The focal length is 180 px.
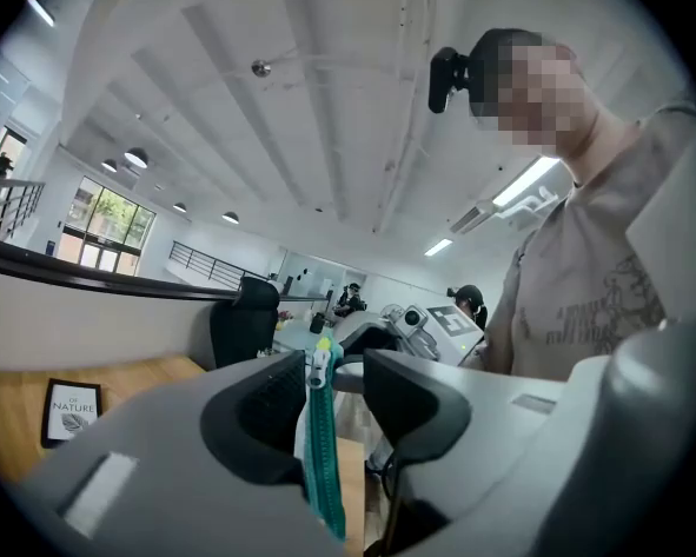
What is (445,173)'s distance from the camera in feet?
7.96

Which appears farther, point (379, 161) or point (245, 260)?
point (245, 260)

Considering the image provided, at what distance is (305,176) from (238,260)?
365.6 cm

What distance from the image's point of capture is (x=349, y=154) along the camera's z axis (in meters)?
2.85

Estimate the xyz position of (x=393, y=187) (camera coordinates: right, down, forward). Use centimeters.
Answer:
(87.8, -169.0, 304.7)

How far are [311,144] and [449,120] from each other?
2452mm

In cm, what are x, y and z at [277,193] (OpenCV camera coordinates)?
(-224.4, -270.0, 504.2)

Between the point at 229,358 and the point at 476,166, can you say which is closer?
the point at 229,358

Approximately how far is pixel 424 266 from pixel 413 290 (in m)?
0.81

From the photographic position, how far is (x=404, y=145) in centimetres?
203.2

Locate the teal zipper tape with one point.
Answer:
(323, 475)

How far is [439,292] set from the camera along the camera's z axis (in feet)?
16.66

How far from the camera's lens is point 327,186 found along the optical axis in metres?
4.17

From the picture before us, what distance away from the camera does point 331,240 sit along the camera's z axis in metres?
5.64

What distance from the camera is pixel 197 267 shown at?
5142 mm

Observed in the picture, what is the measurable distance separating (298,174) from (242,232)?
303.4 cm

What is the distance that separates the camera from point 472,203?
9.038 feet

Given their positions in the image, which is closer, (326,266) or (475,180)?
(475,180)
